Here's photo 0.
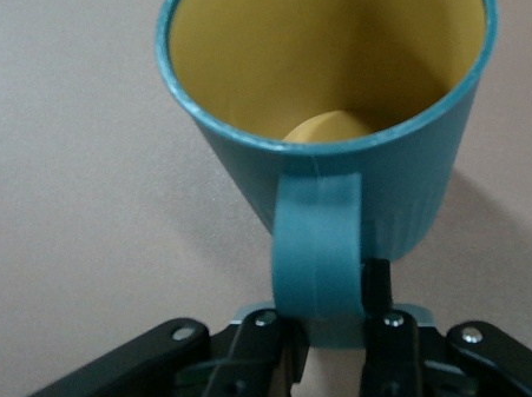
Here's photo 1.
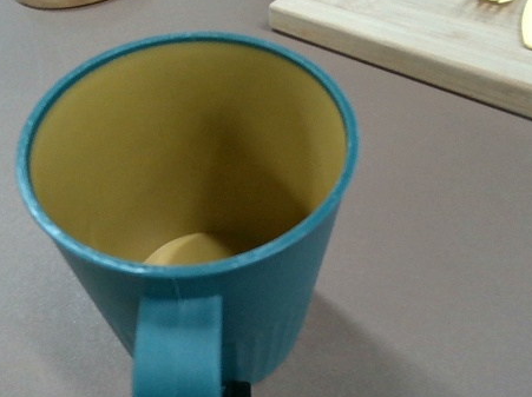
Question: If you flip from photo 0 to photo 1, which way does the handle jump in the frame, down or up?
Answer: down

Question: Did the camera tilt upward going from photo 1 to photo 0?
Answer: no

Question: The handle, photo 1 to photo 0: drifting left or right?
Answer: right

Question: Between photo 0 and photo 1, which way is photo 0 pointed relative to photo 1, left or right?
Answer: left

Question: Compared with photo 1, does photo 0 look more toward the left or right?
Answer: left

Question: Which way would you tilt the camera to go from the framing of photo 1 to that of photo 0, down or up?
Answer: down

